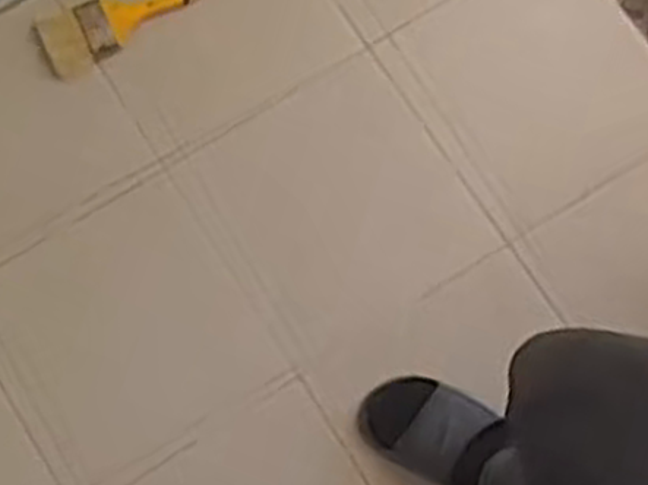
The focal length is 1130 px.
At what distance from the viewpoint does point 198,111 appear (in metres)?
1.359

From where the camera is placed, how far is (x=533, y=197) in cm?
139.6

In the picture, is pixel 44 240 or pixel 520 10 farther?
pixel 520 10

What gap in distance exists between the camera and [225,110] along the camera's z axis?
1366 millimetres

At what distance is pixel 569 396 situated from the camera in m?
0.806

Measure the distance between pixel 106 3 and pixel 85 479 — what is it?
0.565m

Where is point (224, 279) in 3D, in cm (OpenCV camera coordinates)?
(-11.8, 4.3, 131.1)

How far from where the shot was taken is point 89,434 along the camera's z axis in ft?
4.149

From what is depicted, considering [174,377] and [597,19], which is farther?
[597,19]

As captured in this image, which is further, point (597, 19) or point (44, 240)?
point (597, 19)

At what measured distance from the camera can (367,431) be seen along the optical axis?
1288mm

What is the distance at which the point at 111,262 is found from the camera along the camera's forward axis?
129.1cm

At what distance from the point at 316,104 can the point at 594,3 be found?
1.212ft

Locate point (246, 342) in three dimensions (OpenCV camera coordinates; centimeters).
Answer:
(-9.1, 11.5, 129.8)

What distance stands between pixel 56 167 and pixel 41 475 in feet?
1.171

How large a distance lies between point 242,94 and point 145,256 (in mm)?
237

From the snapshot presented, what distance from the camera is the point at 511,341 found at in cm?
133.1

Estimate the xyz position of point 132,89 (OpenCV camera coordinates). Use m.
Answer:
(-0.232, -0.185, 1.340)

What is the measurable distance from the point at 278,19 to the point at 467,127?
0.872 feet

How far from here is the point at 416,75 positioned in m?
1.409

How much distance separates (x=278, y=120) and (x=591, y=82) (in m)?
0.388
